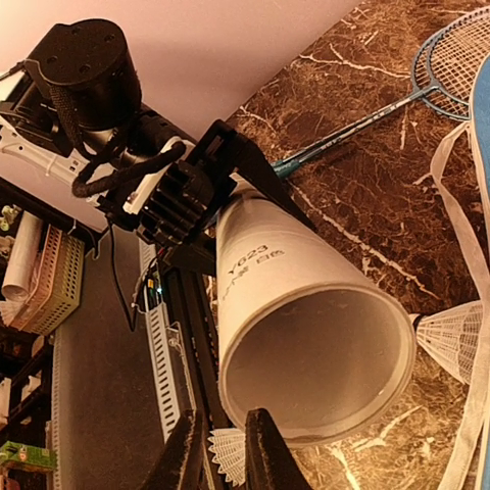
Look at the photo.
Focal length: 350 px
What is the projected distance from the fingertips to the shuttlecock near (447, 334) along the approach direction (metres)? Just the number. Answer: 0.103
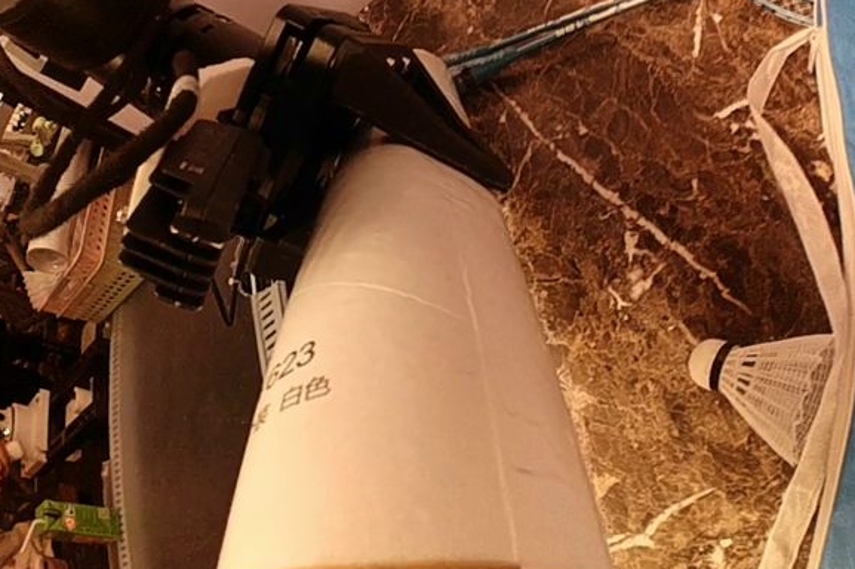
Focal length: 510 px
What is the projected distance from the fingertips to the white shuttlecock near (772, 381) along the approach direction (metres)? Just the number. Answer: 0.076
